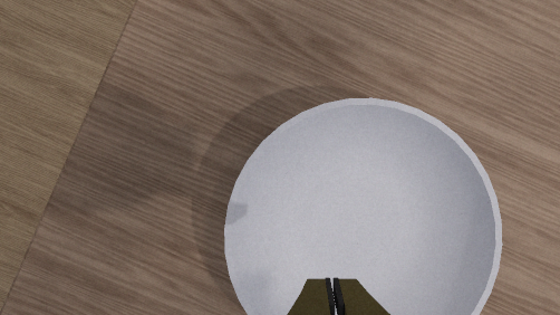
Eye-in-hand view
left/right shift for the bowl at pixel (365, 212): Right: 0.023 m.
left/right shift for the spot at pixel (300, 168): Left: 0.010 m.
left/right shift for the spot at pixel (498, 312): Right: 0.093 m.
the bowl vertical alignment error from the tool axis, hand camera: Up: 0.007 m.
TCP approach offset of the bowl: 0.082 m.
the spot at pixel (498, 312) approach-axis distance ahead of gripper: 0.089 m.
